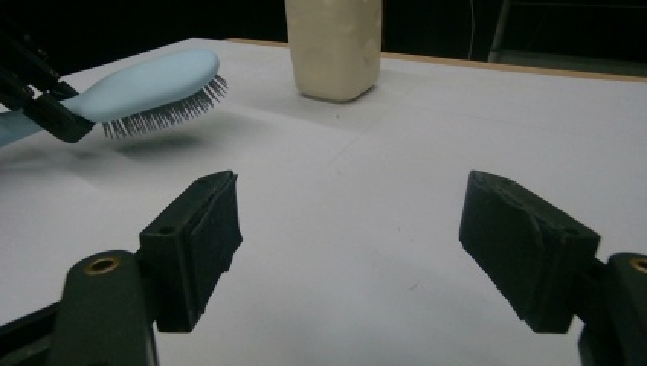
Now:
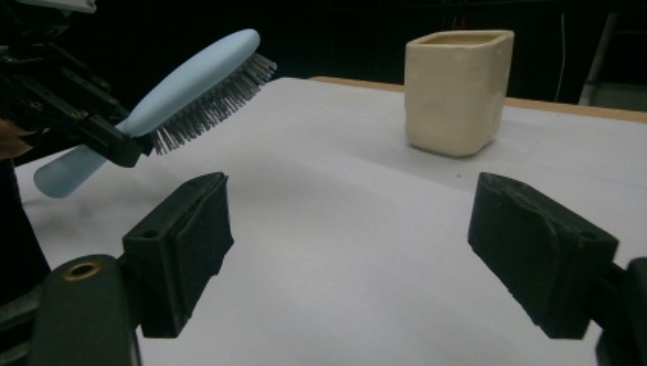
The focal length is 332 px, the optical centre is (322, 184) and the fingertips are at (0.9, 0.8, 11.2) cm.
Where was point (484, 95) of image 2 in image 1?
[355, 40]
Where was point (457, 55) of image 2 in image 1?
[326, 0]
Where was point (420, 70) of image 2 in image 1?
[298, 17]
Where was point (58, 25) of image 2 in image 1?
out of view
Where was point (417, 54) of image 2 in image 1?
[293, 1]
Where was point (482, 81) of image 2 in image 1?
[351, 26]
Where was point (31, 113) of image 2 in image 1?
out of view
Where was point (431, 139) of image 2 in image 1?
[317, 87]
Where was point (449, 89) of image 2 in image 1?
[324, 34]
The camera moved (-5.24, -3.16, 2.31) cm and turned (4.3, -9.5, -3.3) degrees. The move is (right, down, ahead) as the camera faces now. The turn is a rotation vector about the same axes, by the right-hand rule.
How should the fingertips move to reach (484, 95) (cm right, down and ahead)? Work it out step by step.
Same point in image 1: (355, 40)
Lens distortion: small
Without the rotation = (355, 40) rotated by (-4.3, 9.5, 3.3) degrees = (418, 68)
Shift in x = 418 - 484 = -66 px
Pixels from centre = 418 - 322 = 96 px
Depth = (focal length * move right - pixels from centre * move ahead) / shift = (332 * (-5.24) - 96 * 2.31) / (-66) = (-1739.68 - 221.76) / (-66) = -1961.44 / (-66) = 29.7 cm
Right of the camera = (x - centre x) * depth / focal length = (484 - 322) * 29.7 / 332 = 14.5 cm
Down from the camera = (y - centre y) * depth / focal length = (95 - 184) * 29.7 / 332 = -8.0 cm
From the fingertips = (right, down, depth) - fingertips = (14.5, -8.0, 29.7) - (0.9, 0.8, 11.2) = (13.6, -8.8, 18.5) cm
Is that point where the fingertips would close? no
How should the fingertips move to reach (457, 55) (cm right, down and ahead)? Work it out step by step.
Same point in image 1: (326, 0)
Lens distortion: small
Without the rotation = (326, 0) rotated by (-4.3, 9.5, 3.3) degrees = (390, 30)
Shift in x = 390 - 457 = -67 px
Pixels from centre = 390 - 322 = 68 px
Depth = (focal length * move right - pixels from centre * move ahead) / shift = (332 * (-5.24) - 68 * 2.31) / (-67) = (-1739.68 - 157.08) / (-67) = -1896.76 / (-67) = 28.3 cm
Right of the camera = (x - centre x) * depth / focal length = (457 - 322) * 28.3 / 332 = 11.5 cm
Down from the camera = (y - centre y) * depth / focal length = (55 - 184) * 28.3 / 332 = -11.0 cm
From the fingertips = (right, down, depth) - fingertips = (11.5, -11.0, 28.3) - (0.9, 0.8, 11.2) = (10.6, -11.8, 17.1) cm
Is that point where the fingertips would close? no
